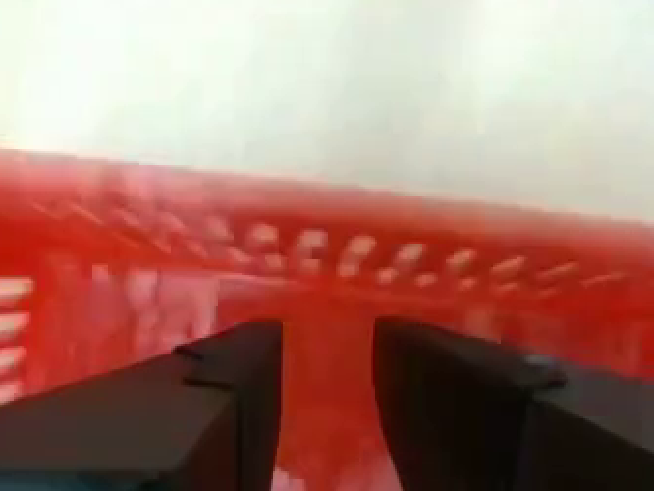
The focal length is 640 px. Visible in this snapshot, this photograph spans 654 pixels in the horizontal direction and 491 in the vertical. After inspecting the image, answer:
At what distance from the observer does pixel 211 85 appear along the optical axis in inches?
5.32

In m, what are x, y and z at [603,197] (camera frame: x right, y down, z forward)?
(0.057, -0.010, 0.136)

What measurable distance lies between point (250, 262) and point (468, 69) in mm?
61

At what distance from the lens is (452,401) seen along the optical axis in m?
0.08

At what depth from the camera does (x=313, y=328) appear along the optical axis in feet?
0.45

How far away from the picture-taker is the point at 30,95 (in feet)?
0.44

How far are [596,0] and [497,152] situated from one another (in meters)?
0.04

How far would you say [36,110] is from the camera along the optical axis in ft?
0.44

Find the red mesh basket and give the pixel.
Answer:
[30,293]

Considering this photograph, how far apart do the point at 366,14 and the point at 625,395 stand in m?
0.10

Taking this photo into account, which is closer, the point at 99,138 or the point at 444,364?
the point at 444,364

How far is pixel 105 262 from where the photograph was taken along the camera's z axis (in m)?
0.13

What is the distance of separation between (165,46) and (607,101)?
0.09m

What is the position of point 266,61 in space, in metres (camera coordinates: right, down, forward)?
(-0.013, -0.039, 0.135)

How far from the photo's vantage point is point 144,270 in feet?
0.44

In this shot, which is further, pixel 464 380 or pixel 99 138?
pixel 99 138

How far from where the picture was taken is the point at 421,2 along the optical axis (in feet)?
0.45
